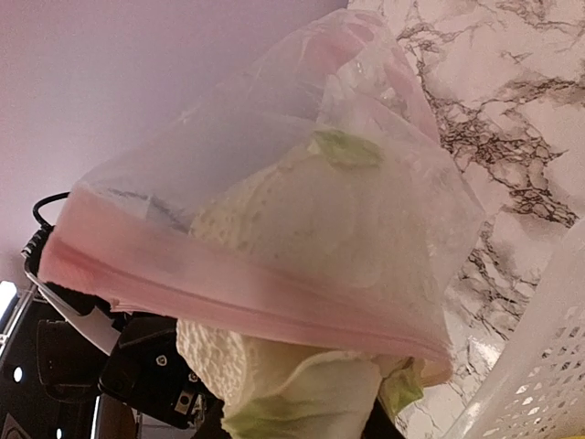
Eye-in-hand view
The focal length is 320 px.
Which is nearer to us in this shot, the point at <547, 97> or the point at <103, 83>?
The point at <547, 97>

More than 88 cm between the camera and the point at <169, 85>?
No

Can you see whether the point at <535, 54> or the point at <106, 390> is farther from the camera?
The point at <535, 54>

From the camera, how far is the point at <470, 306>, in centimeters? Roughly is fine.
About 23 cm

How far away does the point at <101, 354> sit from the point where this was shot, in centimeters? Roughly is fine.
About 21 cm

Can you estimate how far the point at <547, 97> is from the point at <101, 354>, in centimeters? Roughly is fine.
About 41 cm

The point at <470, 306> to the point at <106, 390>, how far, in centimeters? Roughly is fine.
About 28 cm

